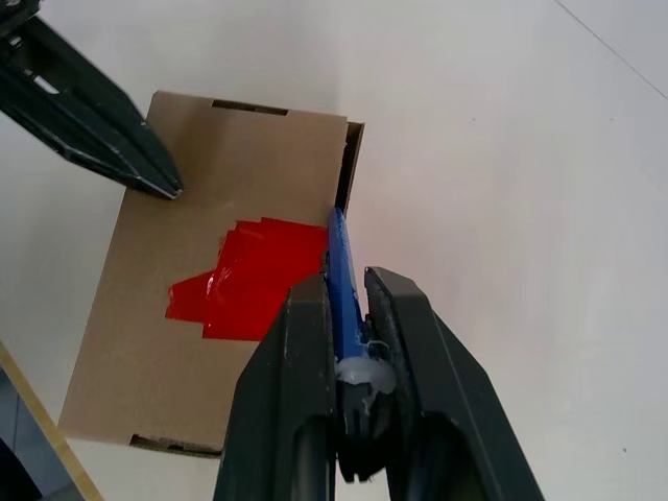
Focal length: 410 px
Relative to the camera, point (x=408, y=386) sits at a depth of 6 centimeters.
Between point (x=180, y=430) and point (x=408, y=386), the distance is 9 centimeters.
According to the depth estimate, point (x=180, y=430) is 13 centimeters from the camera.
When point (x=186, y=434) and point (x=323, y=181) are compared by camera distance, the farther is point (x=323, y=181).
